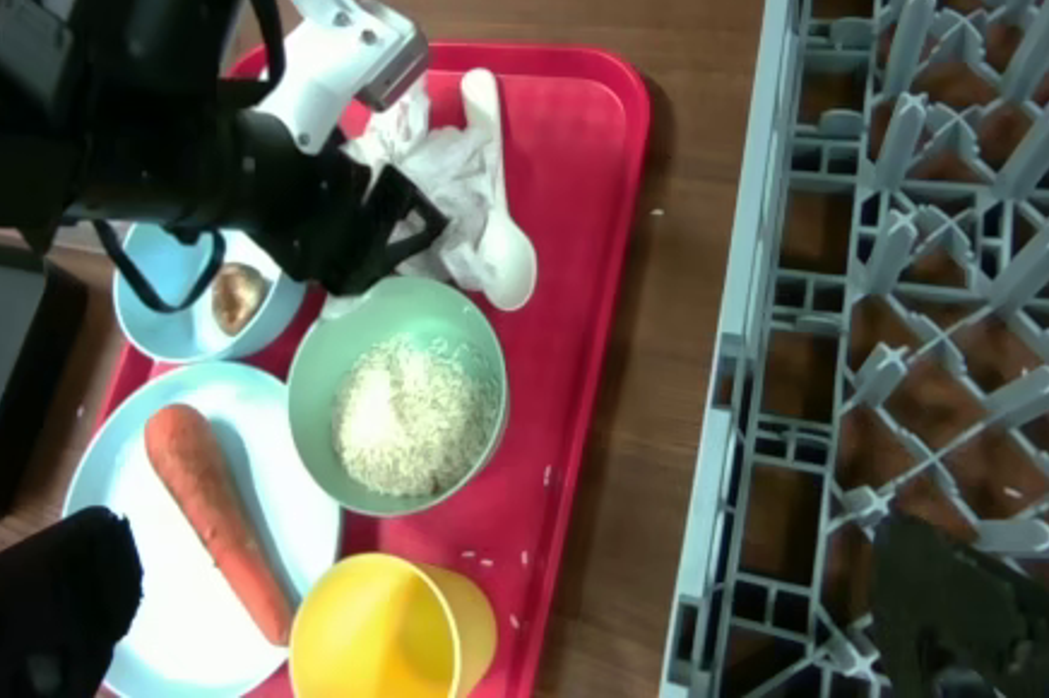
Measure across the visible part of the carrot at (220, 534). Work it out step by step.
True size ≈ 13.4 cm
Edge pixels: (164, 407), (265, 636)
Apparent size = √((265 - 164)² + (636 - 407)²) = 250 px
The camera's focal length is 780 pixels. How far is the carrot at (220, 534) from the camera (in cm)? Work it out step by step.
Depth = focal length · true size / apparent size = 780 · 13.4 / 250 = 41.8 cm
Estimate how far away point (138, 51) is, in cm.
26.6
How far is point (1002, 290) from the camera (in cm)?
32.8
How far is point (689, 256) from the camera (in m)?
0.411
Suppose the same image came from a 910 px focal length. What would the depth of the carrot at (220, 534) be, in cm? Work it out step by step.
Depth = focal length · true size / apparent size = 910 · 13.4 / 250 = 48.8 cm
